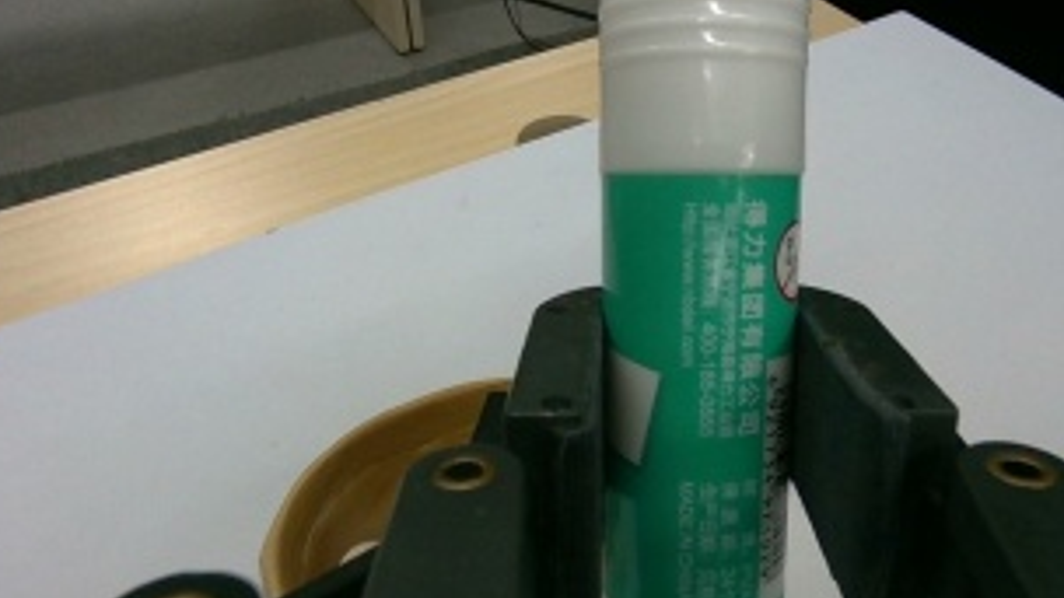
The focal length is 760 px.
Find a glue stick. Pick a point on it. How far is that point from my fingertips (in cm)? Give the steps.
Where the fingertips would meet: at (697, 348), depth ≈ 11.4 cm
Glue stick: at (701, 8), depth ≈ 7.4 cm
Ahead = object depth - fingertip depth = 7.4 - 11.4 = -4.0 cm
Right of the fingertips ≈ -0.3 cm
Down from the fingertips ≈ -3.6 cm
Total distance = √(ahead² + right² + down²) = √((-4.0)² + (-0.3)² + (-3.6)²) = 5.4 cm
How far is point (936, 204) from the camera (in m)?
0.356
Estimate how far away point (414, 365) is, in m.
0.272
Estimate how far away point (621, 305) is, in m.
0.083
